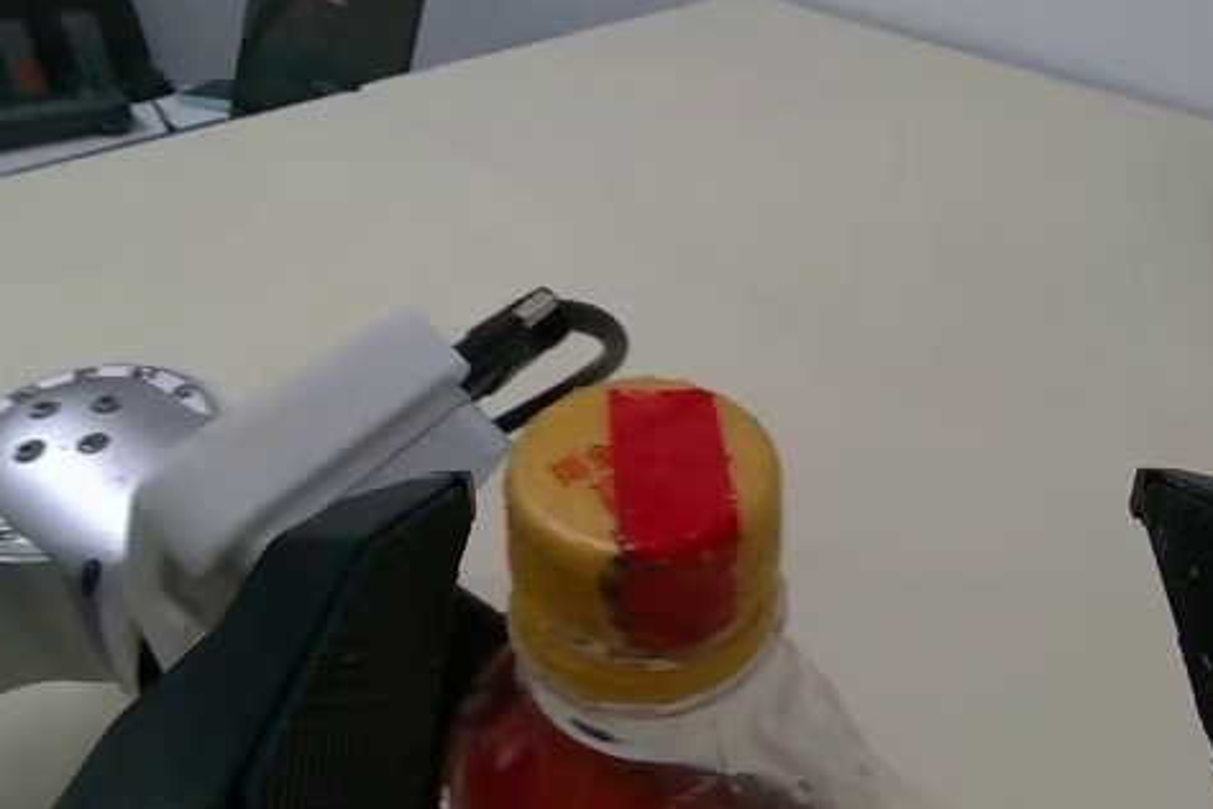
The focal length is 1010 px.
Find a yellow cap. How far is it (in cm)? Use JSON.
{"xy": [641, 482], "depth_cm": 10.1}
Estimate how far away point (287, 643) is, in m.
0.065
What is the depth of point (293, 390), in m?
0.131
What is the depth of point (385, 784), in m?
0.076
